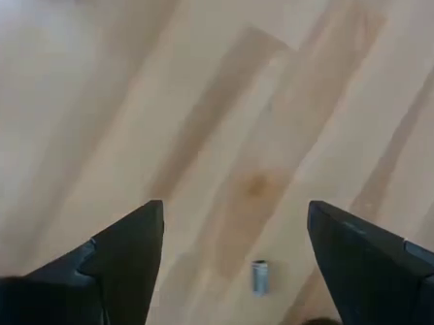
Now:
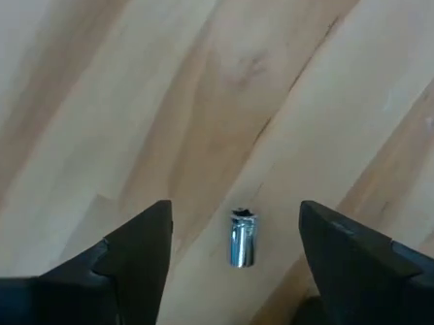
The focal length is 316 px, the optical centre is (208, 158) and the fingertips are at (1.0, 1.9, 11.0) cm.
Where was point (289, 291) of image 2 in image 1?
[297, 313]
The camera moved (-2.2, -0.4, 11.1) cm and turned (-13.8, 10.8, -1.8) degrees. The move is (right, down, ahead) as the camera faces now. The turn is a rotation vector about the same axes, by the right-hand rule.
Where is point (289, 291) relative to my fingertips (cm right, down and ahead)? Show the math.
Match in image 1: (297, 313)
Lens distortion: small
Corrected for the turn = (297, 313) rotated by (13.8, -10.8, 1.8) degrees = (227, 225)
Parallax in y = 225 - 291 = -66 px
Pixels from centre = 225 - 158 = 67 px
Depth = (focal length · move down - pixels from centre · move ahead) / parallax = (316 · (-0.4) - 67 · 11.1) / (-66) = (-126.4 - 743.7) / (-66) = -870.1 / (-66) = 13.2 cm
Right of the camera = (x - centre x) · depth / focal length = (289 - 208) · 13.2 / 316 = 3.4 cm
Down from the camera = (y - centre y) · depth / focal length = (291 - 158) · 13.2 / 316 = 5.6 cm
Offset = (right, down, depth) - fingertips = (3.4, 5.6, 13.2) - (1.0, 1.9, 11.0) = (2.4, 3.7, 2.2) cm
Between the fingers? no
